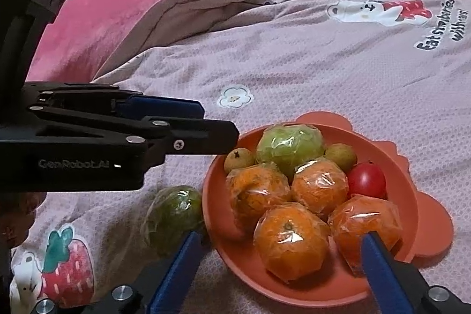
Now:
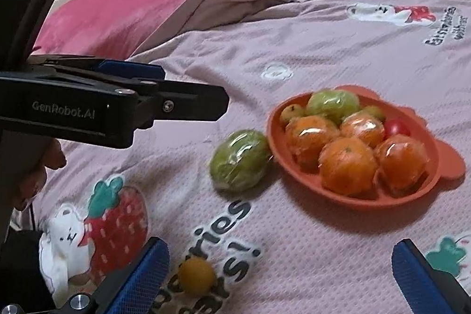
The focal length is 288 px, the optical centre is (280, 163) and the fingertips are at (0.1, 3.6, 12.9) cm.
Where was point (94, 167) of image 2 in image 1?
[50, 213]
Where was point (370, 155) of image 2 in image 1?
[317, 233]
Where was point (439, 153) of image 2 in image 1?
[419, 214]
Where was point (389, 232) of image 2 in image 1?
out of view
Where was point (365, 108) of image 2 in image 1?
[329, 148]
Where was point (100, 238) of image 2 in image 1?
[54, 294]
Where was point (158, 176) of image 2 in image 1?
[102, 231]
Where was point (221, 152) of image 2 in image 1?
[153, 214]
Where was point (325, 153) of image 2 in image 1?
[260, 230]
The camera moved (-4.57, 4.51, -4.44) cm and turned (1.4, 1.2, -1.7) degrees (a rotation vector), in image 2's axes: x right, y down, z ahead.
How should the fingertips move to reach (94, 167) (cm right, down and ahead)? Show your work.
In image 1: (50, 213)
Lens distortion: too large to triangulate
Depth by eye ≈ 26.3 cm
Right of the camera ≈ -20.0 cm
Down from the camera ≈ 0.4 cm
Offset = (right, down, depth) - fingertips = (-20.0, 0.4, 26.3) - (0.1, 3.6, 12.9) = (-20.1, -3.2, 13.4) cm
Between the fingers? no
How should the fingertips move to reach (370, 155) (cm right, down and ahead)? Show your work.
In image 1: (317, 233)
Lens distortion: small
Without the rotation = (317, 233) rotated by (-1.4, -1.2, 1.7) degrees = (309, 241)
Parallax in y = 241 - 155 = 86 px
Pixels from centre = 241 - 163 = 78 px
Depth = (focal length * move down - pixels from centre * move ahead) / parallax = (288 * 4.51 - 78 * (-4.44)) / 86 = (1298.88 - (-346.32)) / 86 = 1645.2 / 86 = 19.1 cm
Right of the camera ≈ 6.2 cm
Down from the camera ≈ -0.5 cm
Offset = (right, down, depth) - fingertips = (6.2, -0.5, 19.1) - (0.1, 3.6, 12.9) = (6.1, -4.1, 6.2) cm
Between the fingers? no
